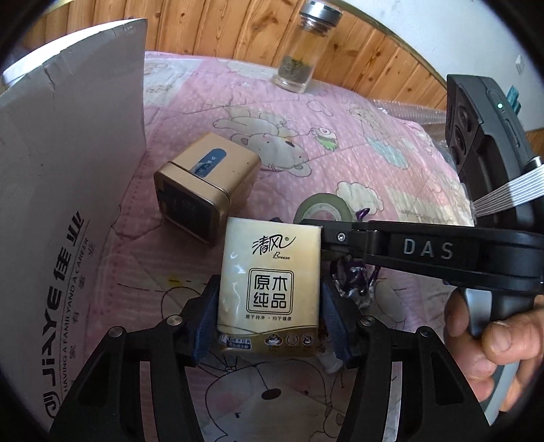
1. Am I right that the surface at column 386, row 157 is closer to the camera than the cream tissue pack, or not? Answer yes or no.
No
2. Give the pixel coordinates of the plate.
I can't tell, because I don't see any plate.
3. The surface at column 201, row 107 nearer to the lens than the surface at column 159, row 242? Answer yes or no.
No
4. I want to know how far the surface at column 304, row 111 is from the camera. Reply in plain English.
The camera depth at the surface at column 304, row 111 is 28.3 centimetres.
